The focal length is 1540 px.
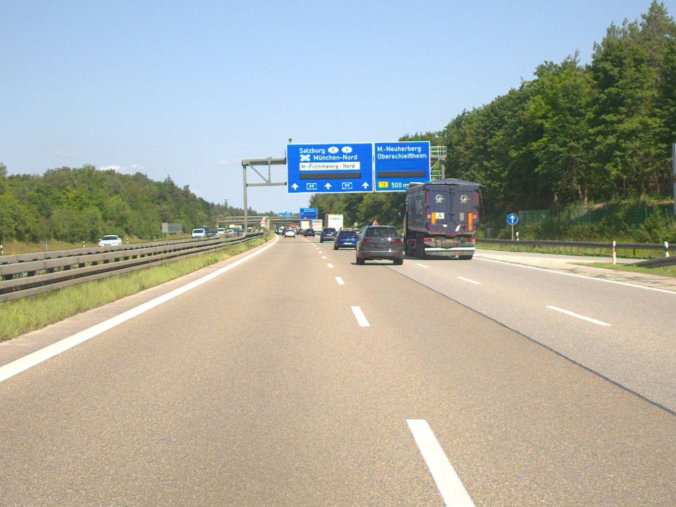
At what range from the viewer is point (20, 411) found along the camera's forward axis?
492 inches

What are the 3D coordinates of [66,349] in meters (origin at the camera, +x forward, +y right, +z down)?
(18.51, -3.25, 1.14)

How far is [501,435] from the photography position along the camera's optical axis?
36.8 feet

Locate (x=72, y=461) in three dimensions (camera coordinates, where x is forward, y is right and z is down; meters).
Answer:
(9.87, -1.69, 1.32)

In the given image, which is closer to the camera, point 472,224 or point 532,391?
point 532,391

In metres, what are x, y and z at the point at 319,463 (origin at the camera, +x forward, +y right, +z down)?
(9.85, -0.12, 1.33)

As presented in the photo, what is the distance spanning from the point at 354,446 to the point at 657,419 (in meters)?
2.85

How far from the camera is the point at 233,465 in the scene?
978 cm

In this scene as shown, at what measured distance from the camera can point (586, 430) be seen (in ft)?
37.6

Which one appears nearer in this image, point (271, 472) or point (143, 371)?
point (271, 472)

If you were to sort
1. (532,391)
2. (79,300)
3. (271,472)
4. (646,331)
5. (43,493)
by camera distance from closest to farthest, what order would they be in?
(43,493)
(271,472)
(532,391)
(646,331)
(79,300)

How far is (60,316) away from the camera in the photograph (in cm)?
2338

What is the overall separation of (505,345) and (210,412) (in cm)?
770

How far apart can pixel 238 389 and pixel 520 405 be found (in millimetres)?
2754

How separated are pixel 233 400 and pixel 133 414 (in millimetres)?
1257

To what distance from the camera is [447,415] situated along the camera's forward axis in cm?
1239

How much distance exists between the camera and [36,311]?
2268 cm

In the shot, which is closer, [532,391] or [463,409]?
[463,409]

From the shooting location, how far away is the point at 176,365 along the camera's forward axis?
16524mm

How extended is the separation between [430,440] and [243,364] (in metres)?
6.03

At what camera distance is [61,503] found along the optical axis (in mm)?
8473

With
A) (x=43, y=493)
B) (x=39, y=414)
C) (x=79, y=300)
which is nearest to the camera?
(x=43, y=493)

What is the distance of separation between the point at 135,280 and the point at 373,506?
85.9 feet
